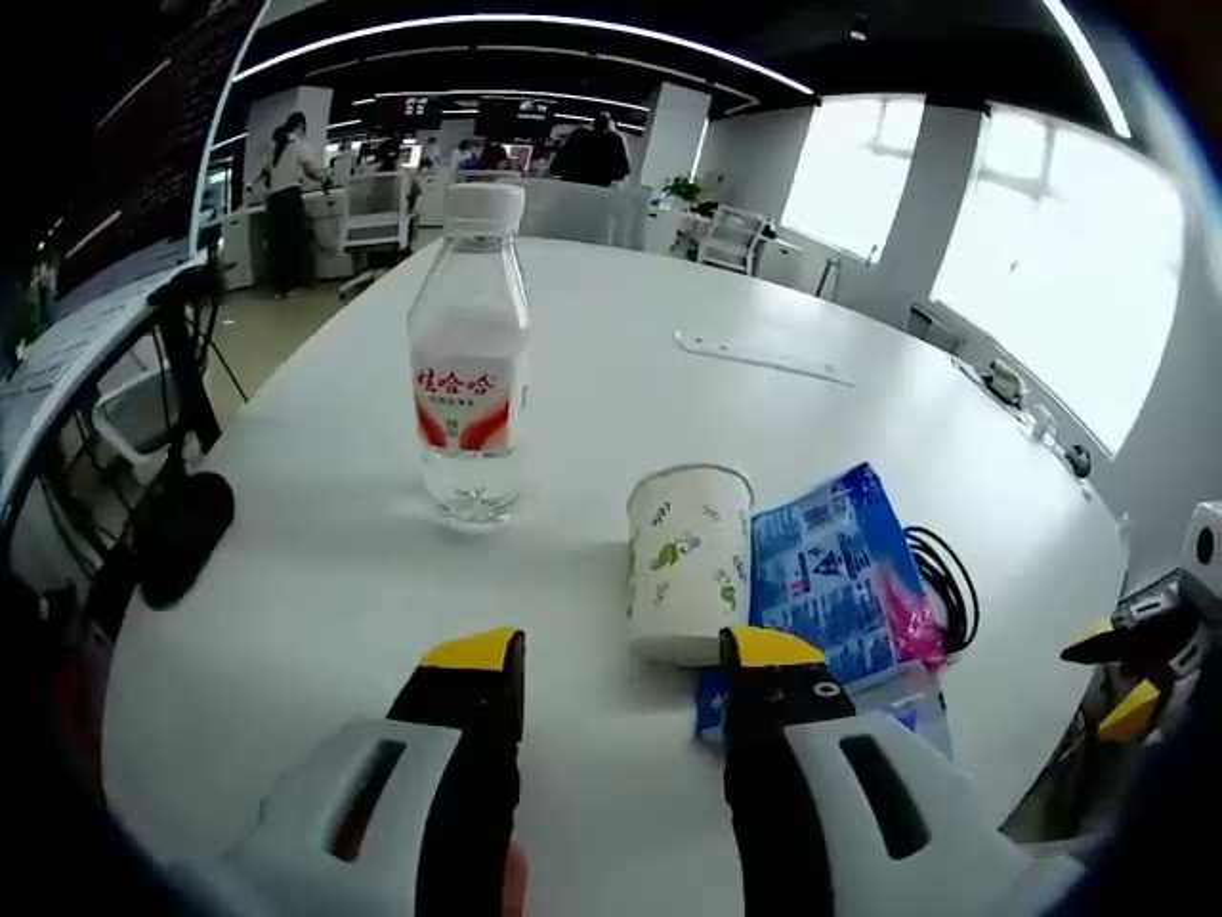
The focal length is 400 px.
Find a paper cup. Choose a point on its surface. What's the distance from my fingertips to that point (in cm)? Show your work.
Where the fingertips would meet: pixel (615, 611), depth ≈ 12.4 cm
Paper cup: pixel (690, 511), depth ≈ 17.1 cm
Ahead = object depth - fingertip depth = 17.1 - 12.4 = 4.7 cm
Right of the fingertips ≈ 3.1 cm
Down from the fingertips ≈ -2.7 cm
Straight-line distance = sqrt(ahead^2 + right^2 + down^2) = sqrt(4.7^2 + 3.1^2 + (-2.7)^2) = 6.2 cm
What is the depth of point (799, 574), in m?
0.169
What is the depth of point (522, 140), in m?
2.361
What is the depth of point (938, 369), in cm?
88.2
